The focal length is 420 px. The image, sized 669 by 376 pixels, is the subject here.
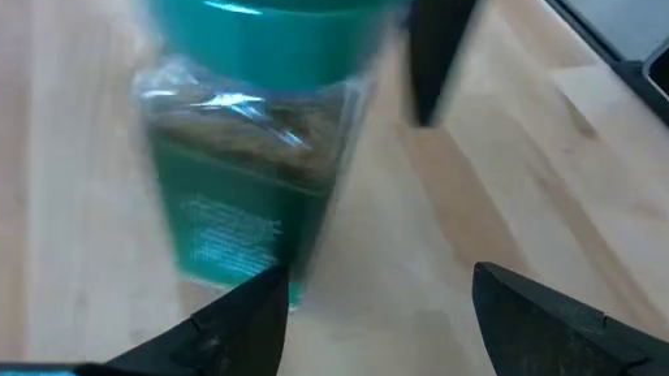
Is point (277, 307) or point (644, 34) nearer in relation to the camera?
point (277, 307)

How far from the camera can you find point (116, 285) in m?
0.135

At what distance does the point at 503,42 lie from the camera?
26.2 cm

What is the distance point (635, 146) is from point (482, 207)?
0.368 ft

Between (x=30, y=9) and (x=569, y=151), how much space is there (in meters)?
0.272

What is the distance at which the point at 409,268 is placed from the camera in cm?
15.8

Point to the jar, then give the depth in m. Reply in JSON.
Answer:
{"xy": [264, 139], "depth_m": 0.097}

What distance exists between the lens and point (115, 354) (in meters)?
0.123

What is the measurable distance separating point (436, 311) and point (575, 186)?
103 mm

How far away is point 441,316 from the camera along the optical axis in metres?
0.149

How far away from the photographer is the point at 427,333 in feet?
0.472

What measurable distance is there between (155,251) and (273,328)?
0.247 ft

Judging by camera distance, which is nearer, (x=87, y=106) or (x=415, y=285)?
(x=415, y=285)

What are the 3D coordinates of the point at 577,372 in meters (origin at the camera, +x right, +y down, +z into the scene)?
(0.038, 0.029, 0.064)

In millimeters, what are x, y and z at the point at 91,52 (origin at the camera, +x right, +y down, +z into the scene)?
(-111, -62, 195)

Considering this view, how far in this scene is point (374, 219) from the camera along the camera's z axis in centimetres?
16.8

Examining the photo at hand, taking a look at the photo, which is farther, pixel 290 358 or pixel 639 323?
pixel 639 323

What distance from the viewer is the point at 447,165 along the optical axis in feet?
0.630
